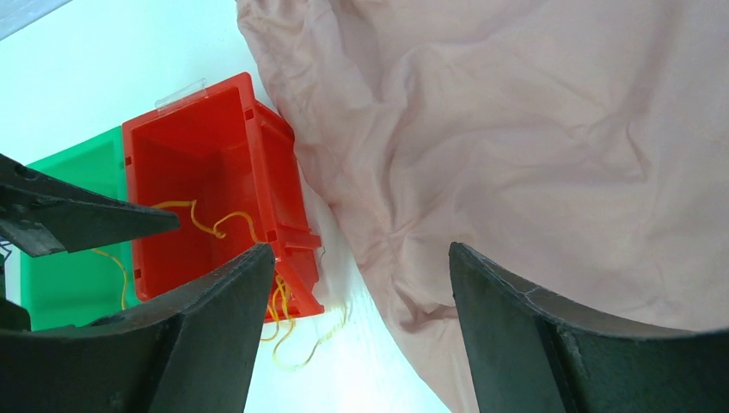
> What's the lateral misalignment of the green tray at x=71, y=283 relative to the jaws?
1) 10.3 in right
2) 10.3 in left
2)
> Robot self-check: advance 3.4 in in gripper direction; still short of the pink cloth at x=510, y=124?
1) Yes
2) No
1)
> Which side of the fingers is the red bin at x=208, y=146 on, and how far over?
1) 5.5 in right
2) 5.5 in left
2)
> Would the green tray remain out ahead of the end effector after it moves 6 in forward?
1) Yes
2) No
2)
> Which way should I jog the tool to line it up with the pink cloth, left or right?
1) right
2) left
1)
> What depth does the camera see the red bin at?
1) 13.4 in
2) 28.8 in
3) 132.3 in
4) 61.7 in
1)
